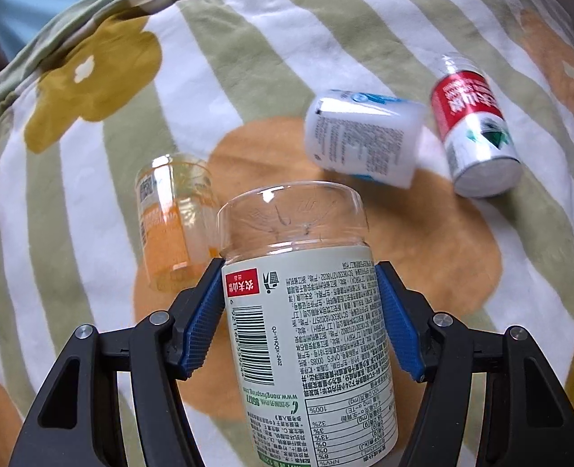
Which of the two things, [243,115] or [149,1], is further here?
[149,1]

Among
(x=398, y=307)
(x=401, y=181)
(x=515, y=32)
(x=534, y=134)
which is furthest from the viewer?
(x=515, y=32)

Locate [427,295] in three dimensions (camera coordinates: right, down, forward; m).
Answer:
(0.099, 0.047, 0.177)

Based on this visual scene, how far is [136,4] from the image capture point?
10.52 inches

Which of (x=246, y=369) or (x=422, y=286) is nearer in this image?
(x=246, y=369)

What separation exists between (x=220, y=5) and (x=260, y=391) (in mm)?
430

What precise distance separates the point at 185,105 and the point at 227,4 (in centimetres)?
19.9

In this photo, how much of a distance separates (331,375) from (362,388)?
0.013m

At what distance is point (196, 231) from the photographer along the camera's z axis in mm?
158

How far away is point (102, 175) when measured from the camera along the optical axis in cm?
22.6

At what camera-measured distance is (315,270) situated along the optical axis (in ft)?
0.279

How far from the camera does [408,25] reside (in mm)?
247

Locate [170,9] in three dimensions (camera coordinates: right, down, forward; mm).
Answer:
(-178, -312, 275)

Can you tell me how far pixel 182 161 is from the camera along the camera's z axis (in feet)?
0.564

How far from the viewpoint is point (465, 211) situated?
0.191 metres

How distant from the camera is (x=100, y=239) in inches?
8.30

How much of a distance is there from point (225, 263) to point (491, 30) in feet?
1.523

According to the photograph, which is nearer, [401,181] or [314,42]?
[401,181]

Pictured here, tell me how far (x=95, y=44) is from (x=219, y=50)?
0.222 metres

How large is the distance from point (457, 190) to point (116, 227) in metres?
0.290

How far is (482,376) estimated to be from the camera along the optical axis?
0.153m

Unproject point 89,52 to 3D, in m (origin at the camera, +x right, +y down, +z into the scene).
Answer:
(-0.304, -0.252, 0.267)

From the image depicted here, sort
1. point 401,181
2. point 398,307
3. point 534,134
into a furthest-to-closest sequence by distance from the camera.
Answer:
1. point 534,134
2. point 401,181
3. point 398,307
